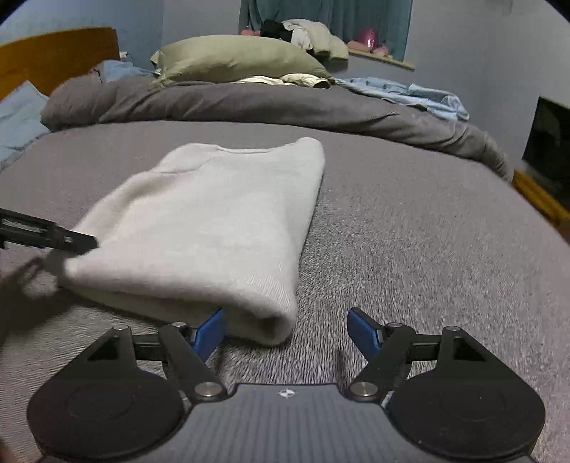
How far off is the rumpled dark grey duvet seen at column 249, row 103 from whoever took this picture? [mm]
roughly 622 millimetres

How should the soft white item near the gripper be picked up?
Pinch an edge and lift gently.

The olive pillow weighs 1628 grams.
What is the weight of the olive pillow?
1628 grams

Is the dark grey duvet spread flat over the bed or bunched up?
It is bunched up in a long roll across the bed.

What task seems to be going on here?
Someone or a robot seems to be tidying or making a bed.

